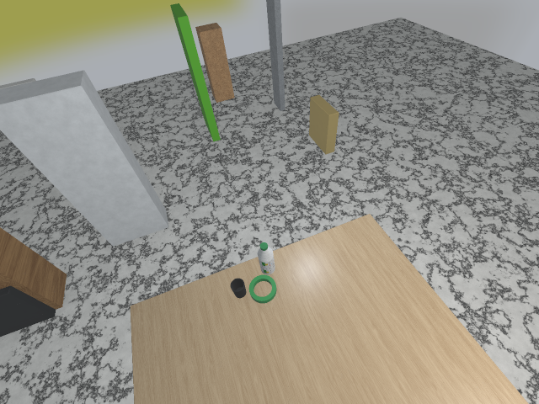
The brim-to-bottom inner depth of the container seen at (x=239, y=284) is 7.0 cm.
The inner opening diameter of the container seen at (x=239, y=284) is 4.9 cm.
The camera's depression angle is 49°.
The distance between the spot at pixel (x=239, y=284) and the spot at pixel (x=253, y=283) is 5.5 cm.
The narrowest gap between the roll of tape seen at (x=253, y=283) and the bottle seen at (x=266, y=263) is 1.3 cm.
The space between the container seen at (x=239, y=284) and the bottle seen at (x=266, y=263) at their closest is 9.4 cm.
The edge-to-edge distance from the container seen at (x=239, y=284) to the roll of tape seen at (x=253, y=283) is 1.3 cm.
